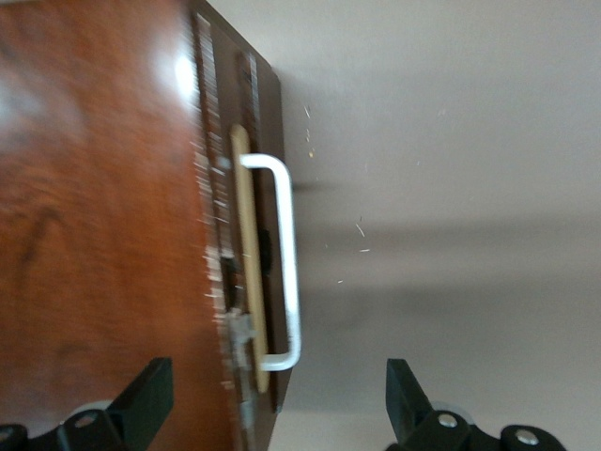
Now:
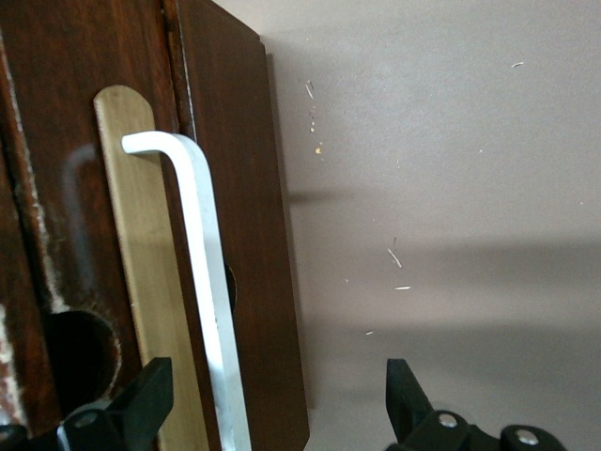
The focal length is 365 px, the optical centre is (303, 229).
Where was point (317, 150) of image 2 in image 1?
[310, 154]
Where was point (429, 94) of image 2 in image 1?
[389, 123]
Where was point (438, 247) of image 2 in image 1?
[388, 223]
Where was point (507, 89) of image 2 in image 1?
[435, 126]
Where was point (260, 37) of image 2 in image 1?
[273, 68]
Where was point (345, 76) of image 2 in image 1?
[333, 104]
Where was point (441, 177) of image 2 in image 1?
[393, 178]
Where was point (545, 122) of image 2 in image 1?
[454, 148]
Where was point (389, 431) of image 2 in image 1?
[350, 348]
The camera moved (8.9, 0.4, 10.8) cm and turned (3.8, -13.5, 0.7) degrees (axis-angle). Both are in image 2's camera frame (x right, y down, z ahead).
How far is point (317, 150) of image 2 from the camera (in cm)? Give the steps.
Match in image 1: (310, 154)
Lens distortion: small
Corrected for the turn = (310, 154) rotated by (-3.8, 13.5, -0.7) degrees = (397, 176)
Disparity in x = 397 - 317 = 80 px
Pixels from centre = 397 - 303 = 94 px
Depth = (focal length · move right - pixels from centre · move ahead) / disparity = (365 · 8.9 - 94 · 10.8) / 80 = (3248.5 - 1015.2) / 80 = 2233.3 / 80 = 27.9 cm
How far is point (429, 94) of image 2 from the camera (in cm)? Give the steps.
Match in image 1: (389, 123)
Lens distortion: small
Corrected for the turn = (389, 123) rotated by (-3.8, 13.5, -0.7) degrees = (483, 139)
Disparity in x = 483 - 429 = 54 px
Pixels from centre = 483 - 303 = 180 px
Depth = (focal length · move right - pixels from centre · move ahead) / disparity = (365 · 8.9 - 180 · 10.8) / 54 = (3248.5 - 1944) / 54 = 1304.5 / 54 = 24.2 cm
